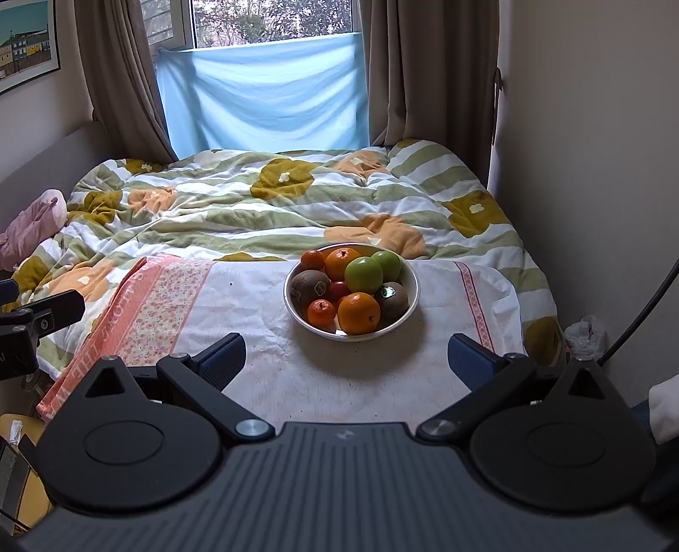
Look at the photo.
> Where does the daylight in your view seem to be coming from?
It seems to come from the window at the back of the room.
> What depth does the camera see the spot at (112, 216) at?
approximately 1029 mm
> For this photo, is the white bowl at (293, 312) or the bed at (296, 204) closer to the camera?
the white bowl
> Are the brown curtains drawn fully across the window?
No, they are parted, leaving the middle of the window uncovered by them.
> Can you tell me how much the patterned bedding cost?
No, I can't tell what the bedding cost just from looking at it.
